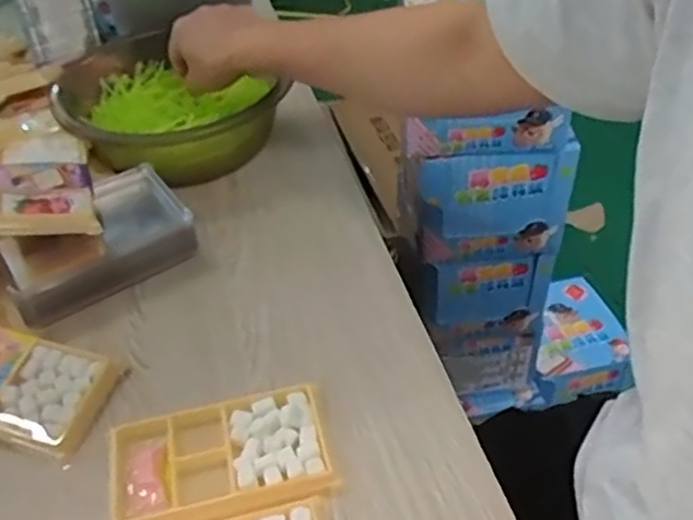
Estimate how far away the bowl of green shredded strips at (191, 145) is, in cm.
68.0
